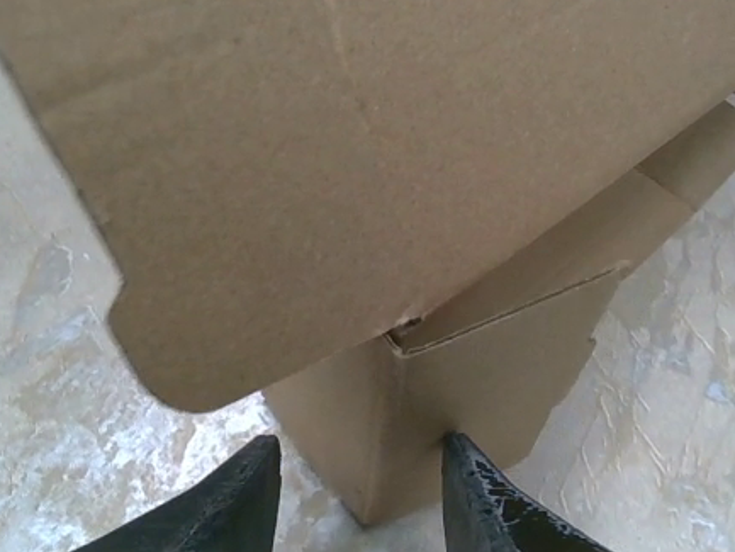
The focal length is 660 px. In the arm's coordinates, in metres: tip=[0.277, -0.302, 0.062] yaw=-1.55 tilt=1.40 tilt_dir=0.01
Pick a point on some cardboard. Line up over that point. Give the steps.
Cardboard: pixel (308, 126)
Where the gripper would land: (360, 451)
Gap right in the image: about -0.010 m
Gap up in the image: about 0.004 m
Image right, in the arm's axes = (cos(yaw), sin(yaw)) = (cos(-1.55), sin(-1.55)) = (0.021, -1.000)
Image up, in the arm's axes = (-sin(yaw), cos(yaw)) = (1.000, 0.021)
Move = gap right * image right + gap up * image up = -0.010 * (0.021, -1.000) + 0.004 * (1.000, 0.021) = (0.004, 0.010) m
Target = tip + move = (0.277, -0.302) + (0.004, 0.010) = (0.281, -0.292) m
Length of the move = sqrt(0.004^2 + 0.010^2) = 0.011 m
Lined up to begin with (within 0.02 m)? 0.011 < 0.02, so yes
